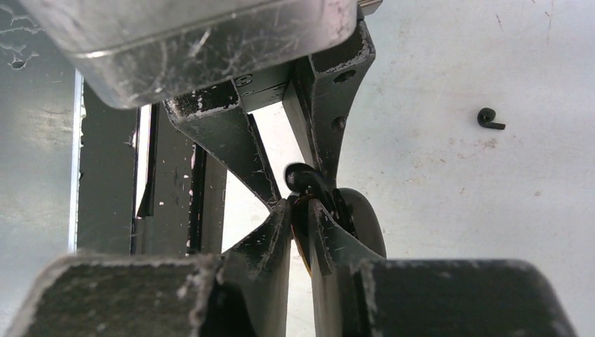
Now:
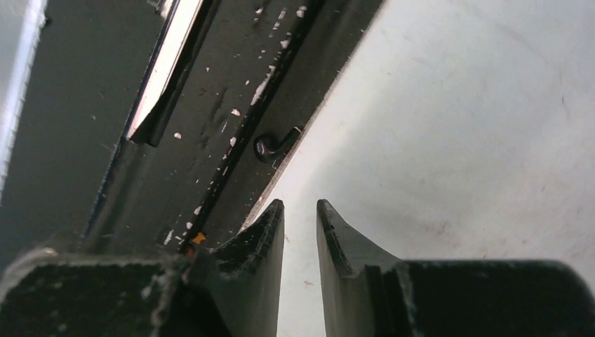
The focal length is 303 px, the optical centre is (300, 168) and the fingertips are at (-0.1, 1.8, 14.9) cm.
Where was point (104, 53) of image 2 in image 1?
[111, 177]
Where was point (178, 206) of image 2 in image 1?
[175, 245]
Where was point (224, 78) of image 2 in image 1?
[173, 162]
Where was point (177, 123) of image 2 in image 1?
[158, 197]
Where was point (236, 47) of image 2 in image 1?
[173, 143]
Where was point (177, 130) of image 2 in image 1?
[160, 200]
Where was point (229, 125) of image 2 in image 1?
[185, 184]
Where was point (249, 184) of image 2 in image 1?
[214, 217]
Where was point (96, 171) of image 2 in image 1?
[124, 244]
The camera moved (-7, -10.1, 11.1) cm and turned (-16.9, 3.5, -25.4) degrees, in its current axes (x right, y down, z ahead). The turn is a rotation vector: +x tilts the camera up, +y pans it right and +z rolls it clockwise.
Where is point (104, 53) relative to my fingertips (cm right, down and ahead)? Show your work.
Same point in image 1: (111, 177)
Lens distortion: small
With the camera's turn undone = (111, 177) rotated by (16.9, -3.5, 25.4) degrees = (105, -12)
Parallax in y = -12 − 53 = -65 px
Pixels from centre = -12 − 168 = -180 px
Depth = (focal length × move down − pixels from centre × move ahead) ÷ parallax = (303 × (-10.1) − (-180) × 11.1) ÷ (-65) = (-3060.3 − (-1998)) ÷ (-65) = -1062.3 ÷ (-65) = 16.3 cm
Right of the camera ≈ -10.7 cm
Down from the camera ≈ -6.3 cm
From the fingertips = (right, down, depth) − fingertips = (-10.7, -6.3, 16.3) − (-0.1, 1.8, 14.9) = (-10.6, -8.1, 1.4) cm
Between the fingers? no
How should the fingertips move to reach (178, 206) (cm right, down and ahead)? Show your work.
Same point in image 1: (175, 245)
Lens distortion: small
With the camera's turn undone = (175, 245) rotated by (16.9, -3.5, 25.4) degrees = (152, 91)
Parallax in y = 91 − 206 = -115 px
Pixels from centre = 91 − 168 = -77 px
Depth = (focal length × move down − pixels from centre × move ahead) ÷ parallax = (303 × (-10.1) − (-77) × 11.1) ÷ (-115) = (-3060.3 − (-854.7)) ÷ (-115) = -2205.6 ÷ (-115) = 19.2 cm
Right of the camera = (x − centre x) × depth ÷ focal length = (178 − 300) × 19.2 ÷ 303 = -7.7 cm
Down from the camera = (y − centre y) × depth ÷ focal length = (206 − 168) × 19.2 ÷ 303 = 2.4 cm
From the fingertips = (right, down, depth) − fingertips = (-7.7, 2.4, 19.2) − (-0.1, 1.8, 14.9) = (-7.6, 0.6, 4.3) cm
Between the fingers? no
